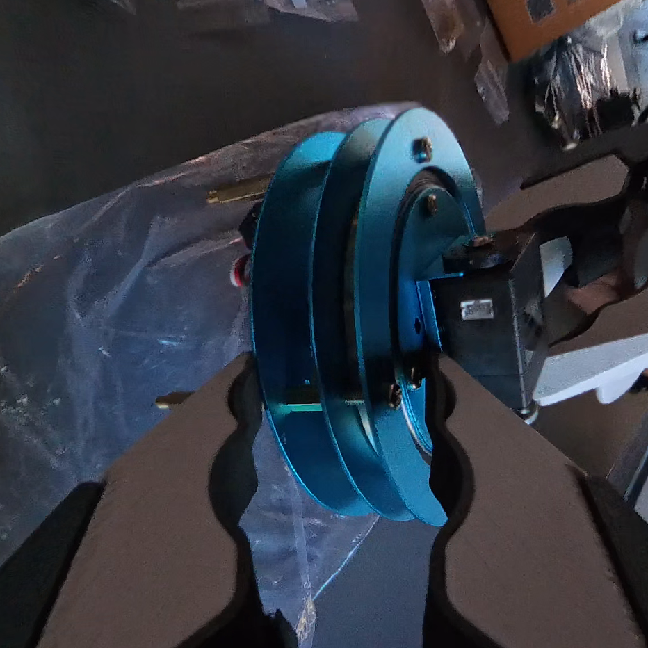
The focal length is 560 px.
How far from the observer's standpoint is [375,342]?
0.416 feet

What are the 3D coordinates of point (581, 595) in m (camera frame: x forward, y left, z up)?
(0.067, -0.034, -0.036)

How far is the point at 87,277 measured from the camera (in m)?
0.184

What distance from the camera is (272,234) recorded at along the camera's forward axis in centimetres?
13.6

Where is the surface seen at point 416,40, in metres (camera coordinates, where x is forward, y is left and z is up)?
(0.346, -0.054, 0.155)

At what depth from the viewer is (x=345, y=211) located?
0.450 ft

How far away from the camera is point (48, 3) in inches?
7.73

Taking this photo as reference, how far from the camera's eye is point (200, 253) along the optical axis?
0.214 meters

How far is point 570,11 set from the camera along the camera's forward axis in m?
0.398

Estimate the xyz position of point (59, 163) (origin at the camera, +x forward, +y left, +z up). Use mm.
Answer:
(187, 80, 46)

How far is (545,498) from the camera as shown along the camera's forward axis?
8.3 centimetres

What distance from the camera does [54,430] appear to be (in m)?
0.166
